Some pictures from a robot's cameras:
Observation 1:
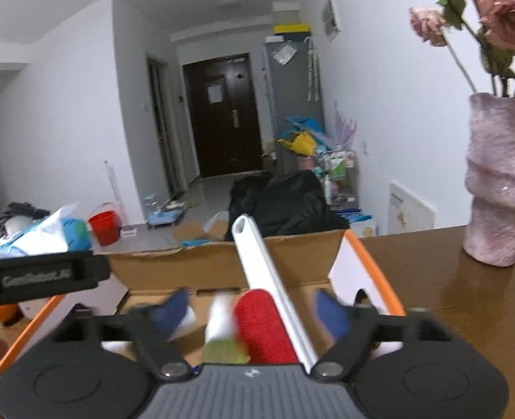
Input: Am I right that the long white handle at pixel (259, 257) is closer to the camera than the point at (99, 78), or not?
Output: Yes
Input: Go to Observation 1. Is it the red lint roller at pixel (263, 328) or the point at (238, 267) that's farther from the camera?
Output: point at (238, 267)
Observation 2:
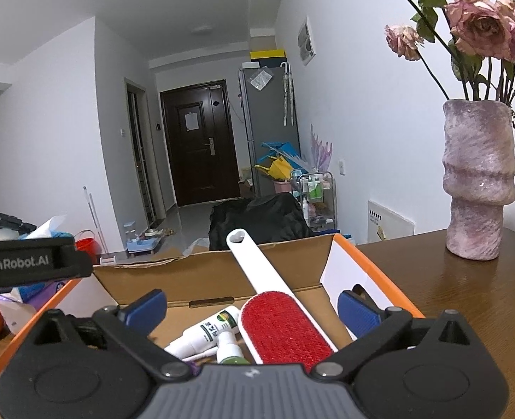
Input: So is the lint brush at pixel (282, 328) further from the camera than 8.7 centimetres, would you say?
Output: Yes
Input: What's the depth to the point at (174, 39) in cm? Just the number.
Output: 323
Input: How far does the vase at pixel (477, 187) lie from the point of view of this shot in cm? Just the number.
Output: 27
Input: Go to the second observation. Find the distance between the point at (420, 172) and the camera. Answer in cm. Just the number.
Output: 84
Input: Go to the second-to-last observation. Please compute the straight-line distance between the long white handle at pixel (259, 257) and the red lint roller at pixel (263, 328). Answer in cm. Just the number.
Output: 8
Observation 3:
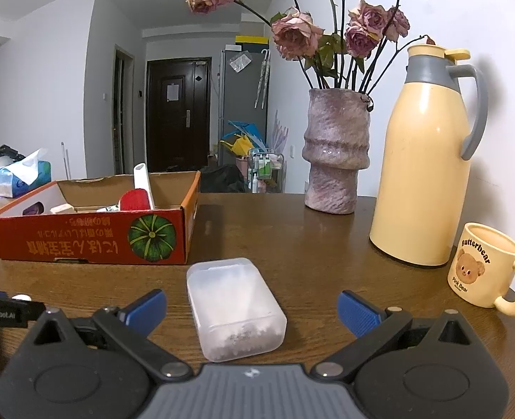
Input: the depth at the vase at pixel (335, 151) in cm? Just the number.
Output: 45
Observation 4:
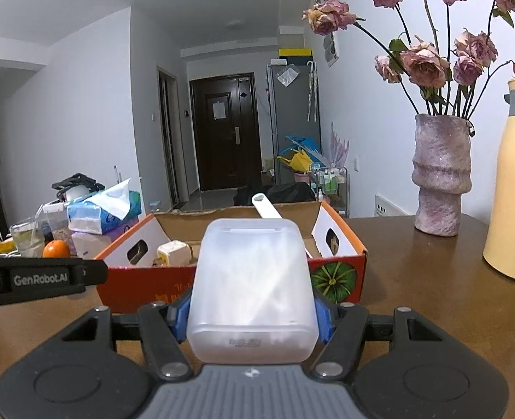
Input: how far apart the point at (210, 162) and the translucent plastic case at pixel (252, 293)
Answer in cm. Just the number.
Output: 481
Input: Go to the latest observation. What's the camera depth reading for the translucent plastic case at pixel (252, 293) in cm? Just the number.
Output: 11
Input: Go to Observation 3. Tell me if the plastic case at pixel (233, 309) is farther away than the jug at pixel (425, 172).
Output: No
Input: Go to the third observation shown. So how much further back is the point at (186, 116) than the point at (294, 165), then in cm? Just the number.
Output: 260
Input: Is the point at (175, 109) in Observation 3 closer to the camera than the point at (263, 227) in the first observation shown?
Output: No
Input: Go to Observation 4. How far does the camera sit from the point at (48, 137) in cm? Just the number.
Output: 241
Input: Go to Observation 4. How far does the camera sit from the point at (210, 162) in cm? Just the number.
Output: 475
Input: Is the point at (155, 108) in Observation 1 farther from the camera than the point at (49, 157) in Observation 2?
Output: Yes
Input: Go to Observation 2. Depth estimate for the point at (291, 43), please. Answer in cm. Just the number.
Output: 228
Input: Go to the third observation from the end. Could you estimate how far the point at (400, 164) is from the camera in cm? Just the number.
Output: 98
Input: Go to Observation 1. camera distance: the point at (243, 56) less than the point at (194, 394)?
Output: No
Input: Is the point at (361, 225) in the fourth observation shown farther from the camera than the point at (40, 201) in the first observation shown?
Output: No
